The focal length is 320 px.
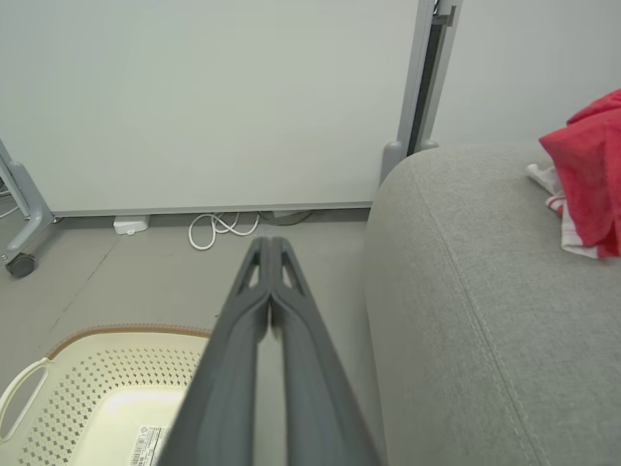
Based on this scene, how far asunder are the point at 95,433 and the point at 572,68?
1075 millimetres

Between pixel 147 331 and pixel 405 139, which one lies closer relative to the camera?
pixel 147 331

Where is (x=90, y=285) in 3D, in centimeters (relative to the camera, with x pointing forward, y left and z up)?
(70.1, 53.3, -12.7)

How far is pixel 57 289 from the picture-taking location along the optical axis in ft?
2.249

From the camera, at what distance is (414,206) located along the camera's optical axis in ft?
1.267

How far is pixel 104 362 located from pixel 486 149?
64.7 centimetres

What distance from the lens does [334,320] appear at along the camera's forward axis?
2.107 ft

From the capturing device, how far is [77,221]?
2.955ft

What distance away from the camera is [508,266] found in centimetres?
27.2

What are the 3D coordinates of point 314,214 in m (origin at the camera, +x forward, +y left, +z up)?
(0.921, -0.007, 0.053)

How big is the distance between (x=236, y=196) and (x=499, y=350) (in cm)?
68.3

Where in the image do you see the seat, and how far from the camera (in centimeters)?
(508, 291), 25.6 centimeters

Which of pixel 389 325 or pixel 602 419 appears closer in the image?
pixel 602 419

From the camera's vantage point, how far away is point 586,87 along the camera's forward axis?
26.21 inches

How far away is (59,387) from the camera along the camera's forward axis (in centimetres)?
41.1

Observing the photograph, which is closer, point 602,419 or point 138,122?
point 602,419

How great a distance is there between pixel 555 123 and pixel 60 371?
103.3 centimetres

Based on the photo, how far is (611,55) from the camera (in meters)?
0.627
